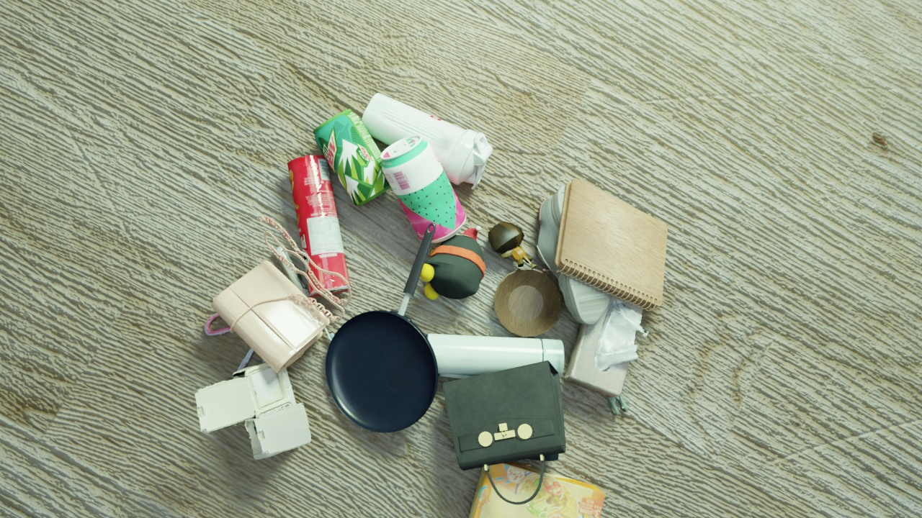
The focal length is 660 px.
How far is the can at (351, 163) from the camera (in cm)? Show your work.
Edge pixels: (330, 118), (378, 195)
True span ≈ 15.2 cm
Span in the image = √((378 − 330)² + (195 − 118)²) = 91 px
Depth = focal length × true span ÷ span in the image = 660 × 15.2 ÷ 91 = 110.2 cm
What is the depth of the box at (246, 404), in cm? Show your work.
Edge pixels: (201, 431), (295, 398)
True span ≈ 14.9 cm
Span in the image = √((295 − 201)² + (431 − 398)²) = 100 px
Depth = focal length × true span ÷ span in the image = 660 × 14.9 ÷ 100 = 98.3 cm
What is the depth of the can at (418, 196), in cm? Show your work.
Edge pixels: (396, 141), (448, 238)
True span ≈ 18.1 cm
Span in the image = √((448 − 396)² + (238 − 141)²) = 110 px
Depth = focal length × true span ÷ span in the image = 660 × 18.1 ÷ 110 = 108.6 cm
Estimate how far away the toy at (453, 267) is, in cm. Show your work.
Edge pixels: (465, 229), (465, 298)
True span ≈ 11.4 cm
Span in the image = 298 − 229 = 69 px
Depth = focal length × true span ÷ span in the image = 660 × 11.4 ÷ 69 = 109.0 cm
